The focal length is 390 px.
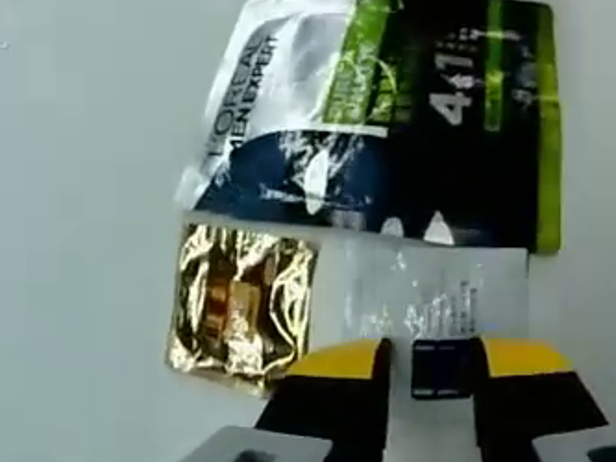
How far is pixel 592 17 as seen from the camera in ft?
0.416

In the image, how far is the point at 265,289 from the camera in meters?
0.150

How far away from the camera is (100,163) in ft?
0.651

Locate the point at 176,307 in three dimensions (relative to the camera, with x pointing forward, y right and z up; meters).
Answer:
(0.162, -0.058, -0.034)

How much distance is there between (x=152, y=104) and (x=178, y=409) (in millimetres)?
149

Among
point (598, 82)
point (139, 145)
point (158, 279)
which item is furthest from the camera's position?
point (139, 145)

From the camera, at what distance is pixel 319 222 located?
147 mm

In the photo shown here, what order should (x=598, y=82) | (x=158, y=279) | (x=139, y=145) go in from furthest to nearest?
(x=139, y=145)
(x=158, y=279)
(x=598, y=82)

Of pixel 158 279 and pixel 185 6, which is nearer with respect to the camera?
pixel 158 279

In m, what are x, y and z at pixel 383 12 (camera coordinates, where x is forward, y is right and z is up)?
(0.158, 0.031, 0.100)

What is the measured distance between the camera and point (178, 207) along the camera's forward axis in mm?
172

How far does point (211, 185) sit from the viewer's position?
0.167 m

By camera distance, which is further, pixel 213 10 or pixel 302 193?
pixel 213 10

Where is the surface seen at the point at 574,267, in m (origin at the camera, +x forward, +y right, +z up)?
(0.115, 0.092, -0.016)

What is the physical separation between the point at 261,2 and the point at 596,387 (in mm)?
236

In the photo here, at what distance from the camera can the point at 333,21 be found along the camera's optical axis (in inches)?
6.52

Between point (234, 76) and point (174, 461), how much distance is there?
18.0cm

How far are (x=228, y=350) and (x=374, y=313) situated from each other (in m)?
0.061

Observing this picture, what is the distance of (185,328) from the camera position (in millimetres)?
159

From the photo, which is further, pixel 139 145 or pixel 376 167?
pixel 139 145

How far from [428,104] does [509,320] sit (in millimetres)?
87

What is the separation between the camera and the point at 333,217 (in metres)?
0.145

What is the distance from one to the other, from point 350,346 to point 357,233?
0.048m
